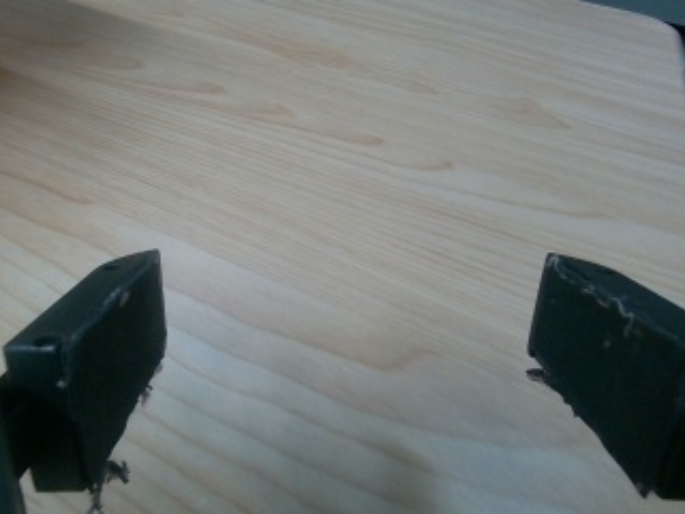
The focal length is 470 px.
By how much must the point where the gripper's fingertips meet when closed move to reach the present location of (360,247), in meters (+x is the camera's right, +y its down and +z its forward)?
(0.008, -0.010, 0.062)

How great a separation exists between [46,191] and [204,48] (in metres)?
0.133

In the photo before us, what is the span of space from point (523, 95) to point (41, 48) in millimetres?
264

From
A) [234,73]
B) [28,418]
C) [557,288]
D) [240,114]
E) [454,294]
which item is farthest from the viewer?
[234,73]

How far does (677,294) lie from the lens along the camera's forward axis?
183 millimetres

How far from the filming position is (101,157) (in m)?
0.188

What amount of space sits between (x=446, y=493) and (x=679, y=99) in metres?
0.279

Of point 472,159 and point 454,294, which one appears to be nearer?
point 454,294

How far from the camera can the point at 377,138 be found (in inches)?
8.73

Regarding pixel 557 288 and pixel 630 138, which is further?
pixel 630 138

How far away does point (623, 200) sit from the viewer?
21.6 centimetres

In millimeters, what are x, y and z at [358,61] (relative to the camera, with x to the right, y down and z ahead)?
(9, -113, 269)

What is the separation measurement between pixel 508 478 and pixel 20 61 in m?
0.283

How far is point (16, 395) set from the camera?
60 mm

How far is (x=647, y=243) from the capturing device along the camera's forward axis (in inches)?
7.87

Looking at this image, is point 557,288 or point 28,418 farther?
point 557,288

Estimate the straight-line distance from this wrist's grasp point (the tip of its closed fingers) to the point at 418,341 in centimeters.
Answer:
5.1

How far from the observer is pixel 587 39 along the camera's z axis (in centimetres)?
32.8

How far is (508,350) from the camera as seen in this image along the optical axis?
156 mm

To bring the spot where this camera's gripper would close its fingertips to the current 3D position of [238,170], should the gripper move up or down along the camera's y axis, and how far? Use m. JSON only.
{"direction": "up", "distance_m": 0.043}

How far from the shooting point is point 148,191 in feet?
0.584

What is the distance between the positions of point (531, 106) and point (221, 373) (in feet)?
0.717

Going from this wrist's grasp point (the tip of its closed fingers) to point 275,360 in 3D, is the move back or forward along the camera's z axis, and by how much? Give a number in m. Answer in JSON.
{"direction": "forward", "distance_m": 0.027}

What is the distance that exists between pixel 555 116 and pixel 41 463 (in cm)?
26.8

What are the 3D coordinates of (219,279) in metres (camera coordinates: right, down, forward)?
(-0.042, 0.008, 0.156)

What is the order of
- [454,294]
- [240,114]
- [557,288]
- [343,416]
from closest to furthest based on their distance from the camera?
[557,288] < [343,416] < [454,294] < [240,114]

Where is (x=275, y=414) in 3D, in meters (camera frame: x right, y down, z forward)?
(-0.019, 0.044, 0.129)
